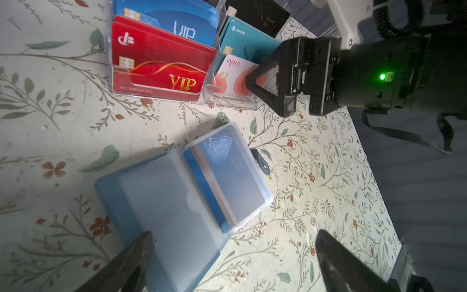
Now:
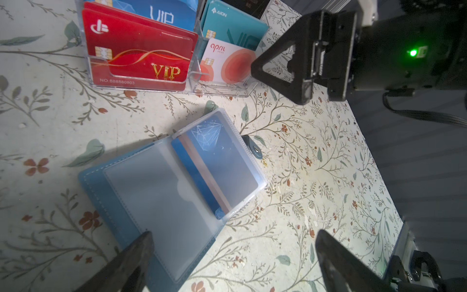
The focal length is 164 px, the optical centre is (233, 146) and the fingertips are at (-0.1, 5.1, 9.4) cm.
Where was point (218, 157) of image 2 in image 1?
[228, 170]
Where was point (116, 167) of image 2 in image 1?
[130, 175]
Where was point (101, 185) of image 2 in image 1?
[114, 191]
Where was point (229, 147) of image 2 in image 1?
[239, 161]
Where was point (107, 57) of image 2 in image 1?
[129, 67]
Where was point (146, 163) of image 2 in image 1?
[158, 173]
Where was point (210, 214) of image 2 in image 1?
[216, 227]
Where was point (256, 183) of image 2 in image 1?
[262, 198]
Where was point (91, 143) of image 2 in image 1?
[106, 149]
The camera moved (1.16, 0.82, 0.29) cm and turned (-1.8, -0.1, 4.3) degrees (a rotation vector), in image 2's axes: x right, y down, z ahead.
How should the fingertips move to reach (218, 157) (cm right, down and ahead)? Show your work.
Match in image 1: (228, 170)
Lens distortion: small
Without the rotation = (228, 170) rotated by (1.8, 0.1, -4.3) degrees = (230, 165)
Parallax in x = 230 - 218 = 12 px
Pixels from centre = 230 - 233 = -3 px
Depth = (focal length * move right - pixels from centre * move ahead) / parallax = (164 * 1.16 - (-3) * 0.29) / 12 = (190.24 - (-0.87)) / 12 = 191.11 / 12 = 15.9 cm
Right of the camera = (x - centre x) * depth / focal length = (218 - 233) * 15.9 / 164 = -1.5 cm
Down from the camera = (y - centre y) * depth / focal length = (157 - 146) * 15.9 / 164 = 1.1 cm
From the fingertips = (right, down, depth) - fingertips = (-1.5, 1.1, 15.9) - (-0.1, 5.1, 9.4) = (-1.4, -4.0, 6.5) cm
Would the fingertips close on that exact spot? no
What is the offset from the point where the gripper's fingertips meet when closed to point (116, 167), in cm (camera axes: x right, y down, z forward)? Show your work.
Match in image 1: (130, 175)
Lens distortion: small
Without the rotation = (130, 175) rotated by (1.8, 0.1, -4.3) degrees = (133, 177)
Parallax in x = 133 - 116 = 17 px
Pixels from centre = 133 - 233 = -100 px
Depth = (focal length * move right - pixels from centre * move ahead) / parallax = (164 * 1.16 - (-100) * 0.29) / 17 = (190.24 - (-29)) / 17 = 219.24 / 17 = 12.9 cm
Right of the camera = (x - centre x) * depth / focal length = (116 - 233) * 12.9 / 164 = -9.2 cm
Down from the camera = (y - centre y) * depth / focal length = (167 - 146) * 12.9 / 164 = 1.7 cm
From the fingertips = (right, down, depth) - fingertips = (-9.2, 1.7, 12.9) - (-0.1, 5.1, 9.4) = (-9.1, -3.4, 3.5) cm
Would the fingertips close on that exact spot? no
